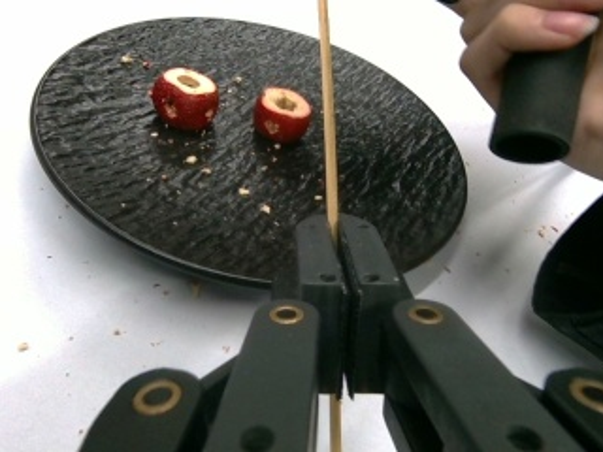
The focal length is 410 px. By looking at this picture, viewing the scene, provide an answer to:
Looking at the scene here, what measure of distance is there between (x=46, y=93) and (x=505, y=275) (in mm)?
227

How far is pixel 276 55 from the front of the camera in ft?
0.863

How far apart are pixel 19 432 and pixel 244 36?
9.42 inches

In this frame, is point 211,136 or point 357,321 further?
point 211,136

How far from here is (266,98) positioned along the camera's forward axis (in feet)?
0.664

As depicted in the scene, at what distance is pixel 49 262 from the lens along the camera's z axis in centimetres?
14.4

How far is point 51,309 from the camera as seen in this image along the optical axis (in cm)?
13.3

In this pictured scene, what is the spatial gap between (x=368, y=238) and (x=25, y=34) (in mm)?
260

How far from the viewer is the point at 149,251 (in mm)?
131

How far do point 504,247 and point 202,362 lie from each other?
16.4cm

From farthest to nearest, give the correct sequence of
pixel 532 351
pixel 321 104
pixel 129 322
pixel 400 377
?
pixel 321 104, pixel 532 351, pixel 129 322, pixel 400 377

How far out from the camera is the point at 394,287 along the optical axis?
0.074 m

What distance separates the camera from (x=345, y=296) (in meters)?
0.078

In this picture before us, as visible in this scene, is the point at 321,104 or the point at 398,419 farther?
the point at 321,104

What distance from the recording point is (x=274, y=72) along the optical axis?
0.254 m

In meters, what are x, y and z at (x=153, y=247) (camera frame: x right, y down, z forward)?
(-0.048, 0.007, 0.132)

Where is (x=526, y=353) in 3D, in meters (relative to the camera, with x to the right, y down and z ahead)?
(0.094, 0.053, 0.172)

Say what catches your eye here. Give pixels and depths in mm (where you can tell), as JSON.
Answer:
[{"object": "plate", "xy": [125, 189], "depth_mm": 155}, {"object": "skewer", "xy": [328, 113]}]
